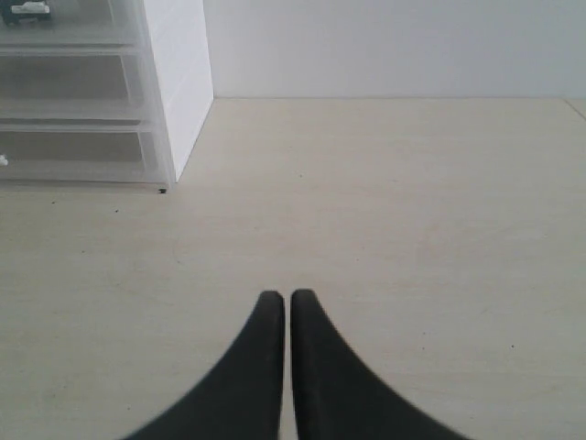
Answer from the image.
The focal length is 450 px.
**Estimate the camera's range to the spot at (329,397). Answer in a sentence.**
That's 7.0 centimeters.

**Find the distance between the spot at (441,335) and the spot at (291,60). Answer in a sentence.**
It comes to 44.8 centimeters.

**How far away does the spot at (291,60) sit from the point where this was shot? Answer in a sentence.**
It's roughly 64.4 centimeters from the lens.

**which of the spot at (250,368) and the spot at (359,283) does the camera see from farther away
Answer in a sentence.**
It would be the spot at (359,283).

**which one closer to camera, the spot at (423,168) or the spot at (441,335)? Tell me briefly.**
the spot at (441,335)

